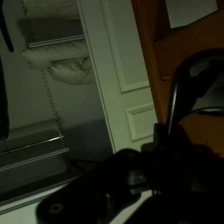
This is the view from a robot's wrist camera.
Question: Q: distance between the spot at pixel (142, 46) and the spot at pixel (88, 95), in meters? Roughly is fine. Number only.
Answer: 1.4

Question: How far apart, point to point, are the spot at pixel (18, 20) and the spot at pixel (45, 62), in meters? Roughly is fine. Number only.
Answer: 0.5

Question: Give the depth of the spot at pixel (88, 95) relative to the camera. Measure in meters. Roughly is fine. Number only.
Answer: 2.0

